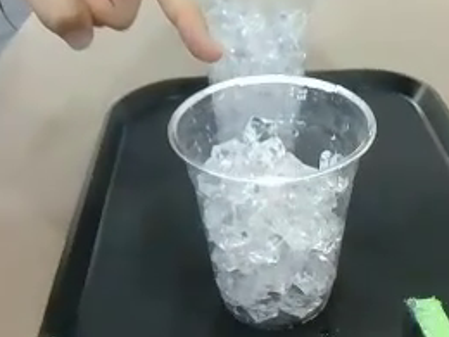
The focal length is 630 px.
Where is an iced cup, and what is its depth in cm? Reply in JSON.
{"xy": [268, 159], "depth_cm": 29.7}
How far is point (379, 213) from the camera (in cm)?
38.1
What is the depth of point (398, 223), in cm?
37.2
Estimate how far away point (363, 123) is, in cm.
27.6
